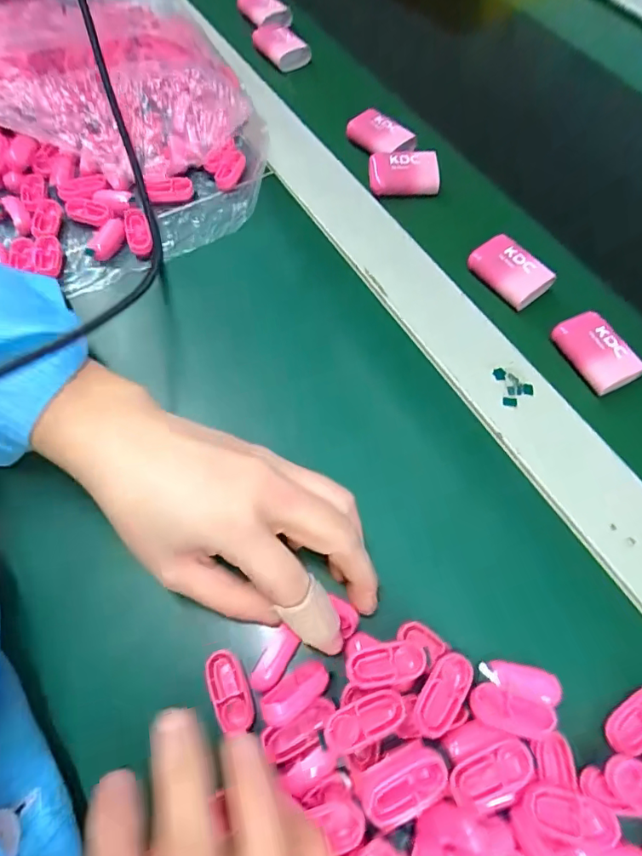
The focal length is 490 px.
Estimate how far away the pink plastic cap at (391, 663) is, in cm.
21.1
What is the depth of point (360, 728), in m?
0.199
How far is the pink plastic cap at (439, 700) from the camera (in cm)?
20.7
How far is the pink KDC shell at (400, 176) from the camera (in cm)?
36.9
